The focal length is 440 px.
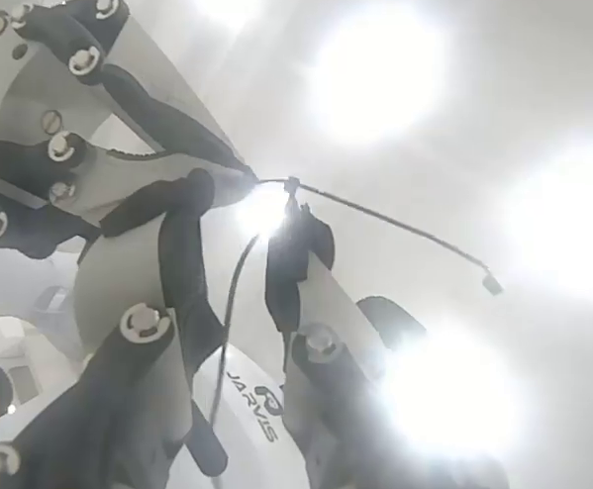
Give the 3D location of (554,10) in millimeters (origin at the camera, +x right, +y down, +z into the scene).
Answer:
(1300, -1211, 2425)

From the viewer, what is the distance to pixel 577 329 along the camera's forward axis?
226.4 centimetres

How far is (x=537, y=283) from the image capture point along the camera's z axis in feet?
7.71

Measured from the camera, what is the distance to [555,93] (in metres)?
2.37

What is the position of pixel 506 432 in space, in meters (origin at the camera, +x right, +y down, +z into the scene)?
(1.001, 0.914, 2.340)

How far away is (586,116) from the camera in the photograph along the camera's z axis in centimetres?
228.4

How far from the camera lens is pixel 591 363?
2217 millimetres

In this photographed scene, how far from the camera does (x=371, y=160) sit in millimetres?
2845

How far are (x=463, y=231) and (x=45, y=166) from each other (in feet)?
8.40

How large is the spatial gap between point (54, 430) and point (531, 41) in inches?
114.57

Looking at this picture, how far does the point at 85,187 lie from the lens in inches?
4.91

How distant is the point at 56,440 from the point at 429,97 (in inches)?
114.22

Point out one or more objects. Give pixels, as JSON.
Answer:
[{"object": "zip tie", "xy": [398, 224]}]

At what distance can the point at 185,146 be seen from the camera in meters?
0.14
